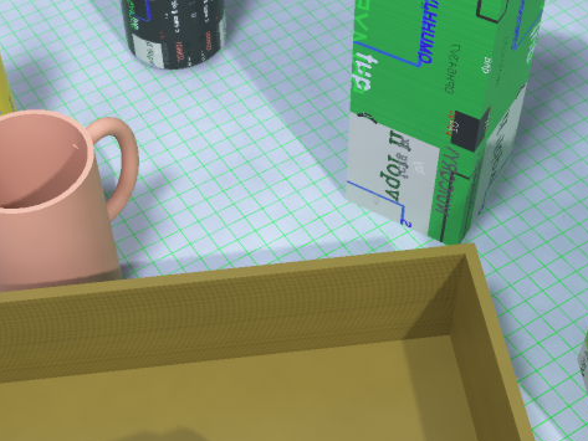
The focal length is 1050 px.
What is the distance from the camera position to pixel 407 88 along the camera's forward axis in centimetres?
54.2

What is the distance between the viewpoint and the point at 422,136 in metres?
0.56

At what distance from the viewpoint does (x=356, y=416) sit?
21.29 inches

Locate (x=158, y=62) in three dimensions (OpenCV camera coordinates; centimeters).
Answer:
(-9.1, -10.6, 70.0)

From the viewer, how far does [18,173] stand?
56.3 cm

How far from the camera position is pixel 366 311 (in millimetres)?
544

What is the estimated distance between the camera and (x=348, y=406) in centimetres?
54.4

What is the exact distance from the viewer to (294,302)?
1.738ft

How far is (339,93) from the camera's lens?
69.4 centimetres

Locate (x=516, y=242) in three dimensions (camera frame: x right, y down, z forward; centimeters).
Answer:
(12.8, 1.3, 61.5)

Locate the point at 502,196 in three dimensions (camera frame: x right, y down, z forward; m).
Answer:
(0.125, -0.014, 0.637)

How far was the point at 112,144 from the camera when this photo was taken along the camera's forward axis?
0.67 metres
